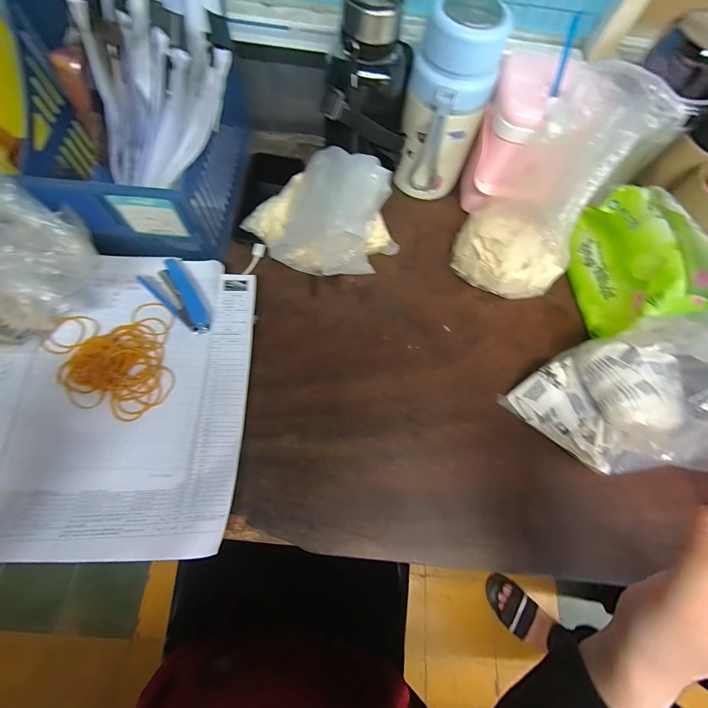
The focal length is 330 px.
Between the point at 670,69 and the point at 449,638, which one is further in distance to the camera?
the point at 449,638

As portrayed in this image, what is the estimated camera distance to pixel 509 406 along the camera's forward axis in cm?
38.2

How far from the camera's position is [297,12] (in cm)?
39.4

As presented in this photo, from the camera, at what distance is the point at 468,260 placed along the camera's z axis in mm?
422

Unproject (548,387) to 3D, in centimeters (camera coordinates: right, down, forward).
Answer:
(22.1, 3.9, 37.0)

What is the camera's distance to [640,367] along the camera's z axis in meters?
0.339

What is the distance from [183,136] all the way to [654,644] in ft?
1.647

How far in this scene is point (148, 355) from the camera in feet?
1.139

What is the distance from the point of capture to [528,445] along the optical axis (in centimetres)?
37.2

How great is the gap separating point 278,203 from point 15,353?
32.1cm

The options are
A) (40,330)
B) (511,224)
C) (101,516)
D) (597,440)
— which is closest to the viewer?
(101,516)

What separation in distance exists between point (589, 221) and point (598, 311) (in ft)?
0.388

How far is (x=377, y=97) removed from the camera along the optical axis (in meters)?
0.367

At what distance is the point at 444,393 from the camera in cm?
38.4

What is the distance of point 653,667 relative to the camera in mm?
195

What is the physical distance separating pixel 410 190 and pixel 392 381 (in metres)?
0.282

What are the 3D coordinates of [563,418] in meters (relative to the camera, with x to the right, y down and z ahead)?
(0.227, 0.069, 0.354)

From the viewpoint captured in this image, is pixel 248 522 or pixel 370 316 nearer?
pixel 248 522

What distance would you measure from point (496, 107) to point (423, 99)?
0.084 m

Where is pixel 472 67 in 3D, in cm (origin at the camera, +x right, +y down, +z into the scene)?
(12.3, -29.7, 33.8)

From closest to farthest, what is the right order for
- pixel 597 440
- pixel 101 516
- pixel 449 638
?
pixel 101 516, pixel 597 440, pixel 449 638

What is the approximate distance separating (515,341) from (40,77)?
57.7 centimetres

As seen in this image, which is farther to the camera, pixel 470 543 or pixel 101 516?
pixel 470 543
